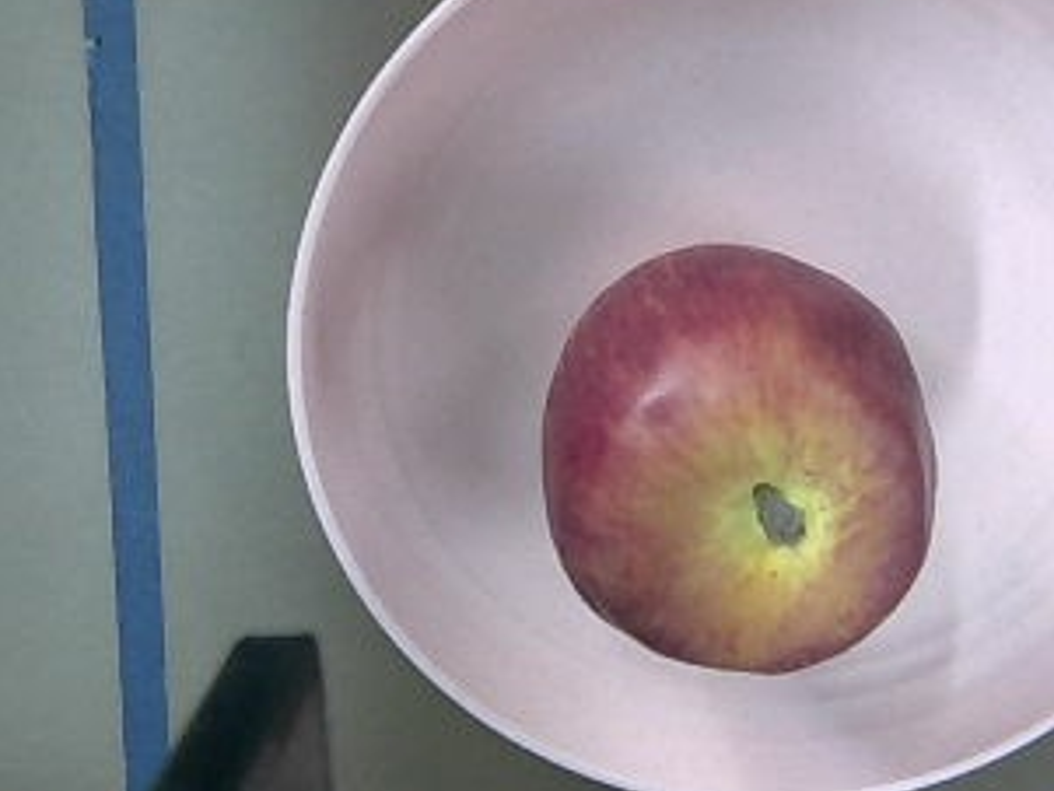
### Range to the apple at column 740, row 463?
27.4 cm

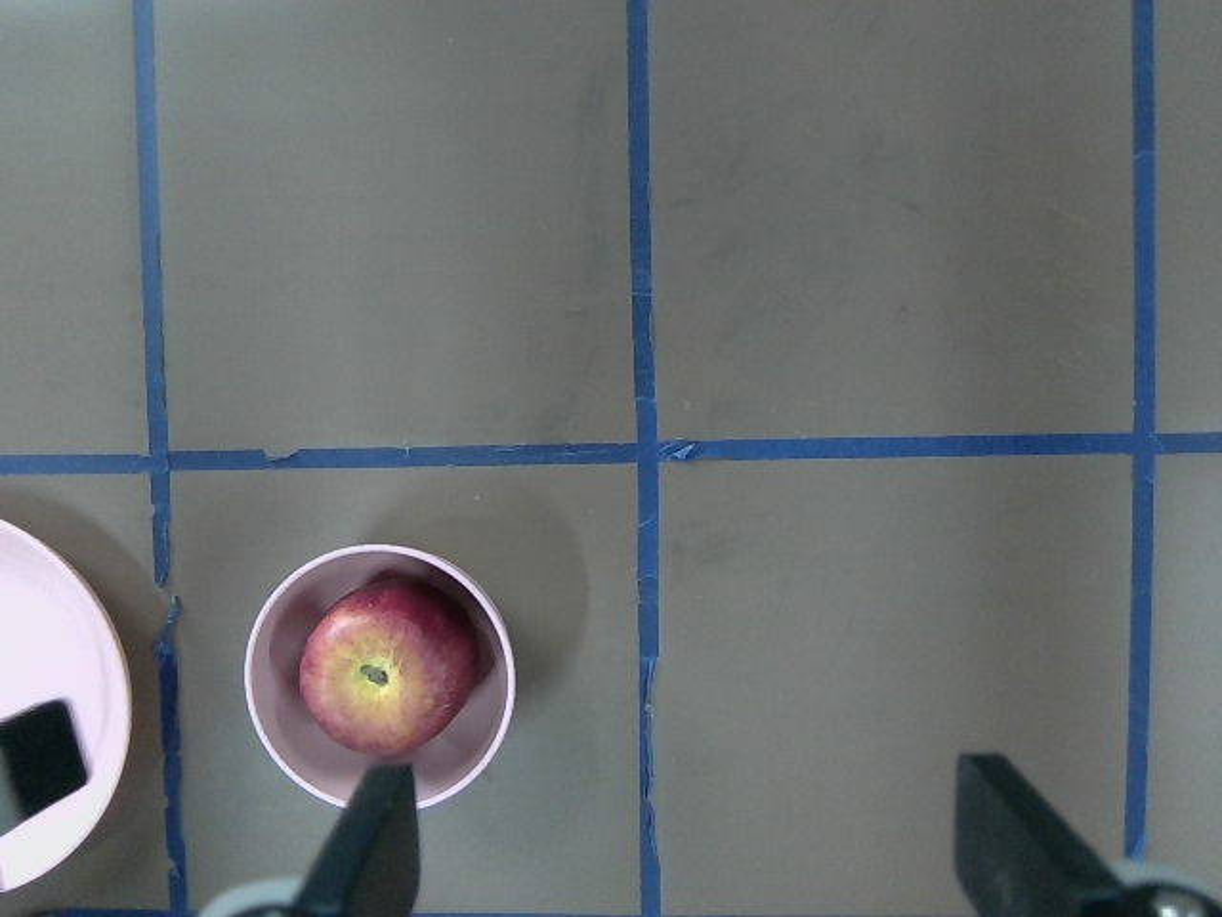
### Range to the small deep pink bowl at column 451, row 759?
40.5 cm

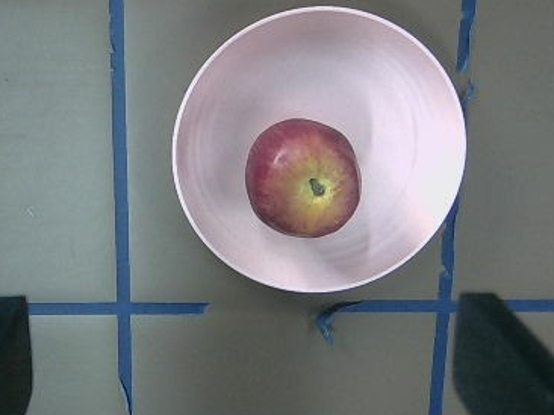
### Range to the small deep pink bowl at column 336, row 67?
47.9 cm

